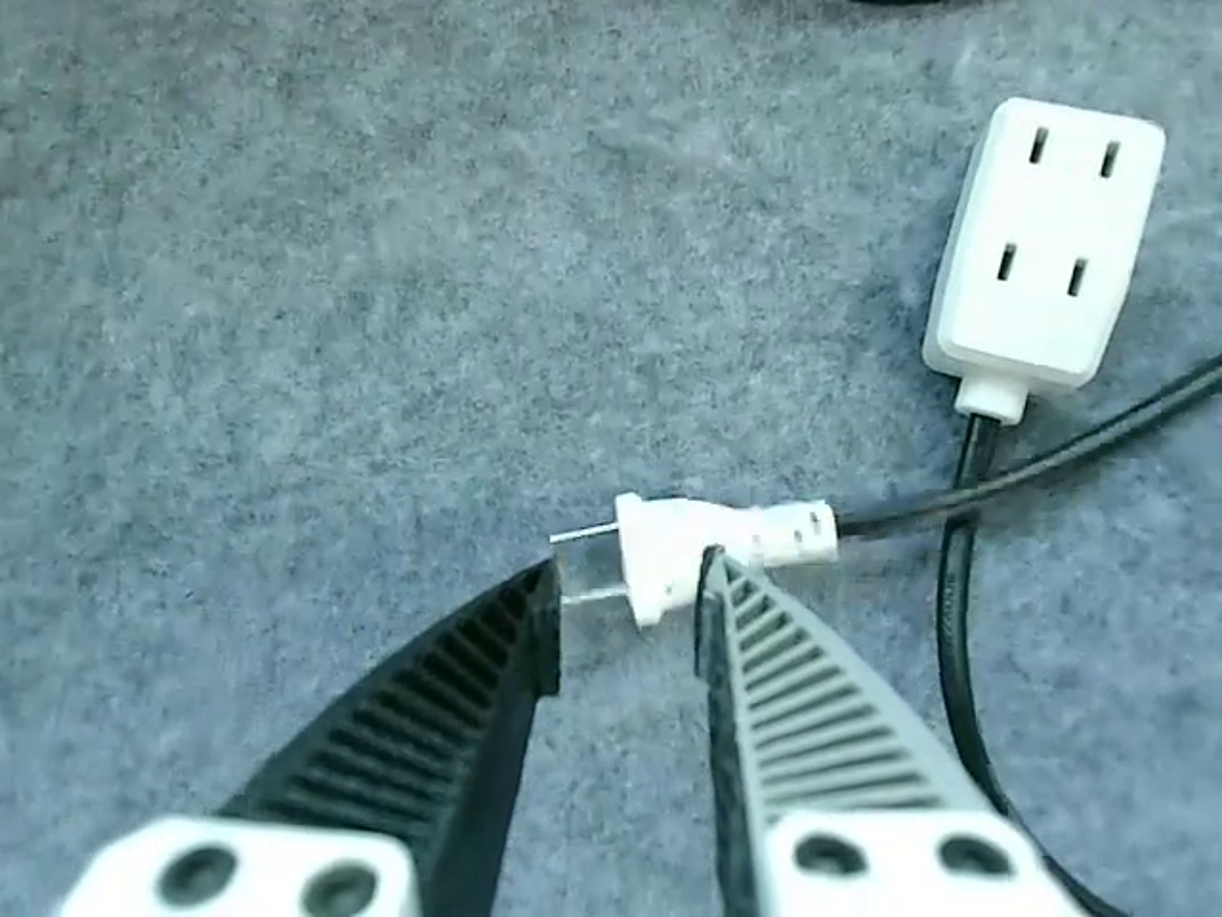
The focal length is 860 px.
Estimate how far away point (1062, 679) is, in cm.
16.5
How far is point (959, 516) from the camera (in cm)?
16.6
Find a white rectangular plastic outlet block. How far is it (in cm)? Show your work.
Location: (1043, 239)
Edge pixels: (996, 421), (1078, 109)
Apparent size = √((1078 - 996)² + (421 - 109)²) = 323 px
True size ≈ 5.7 cm
Depth = focal length · true size / apparent size = 860 · 5.7 / 323 = 15.2 cm
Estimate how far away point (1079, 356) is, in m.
0.150
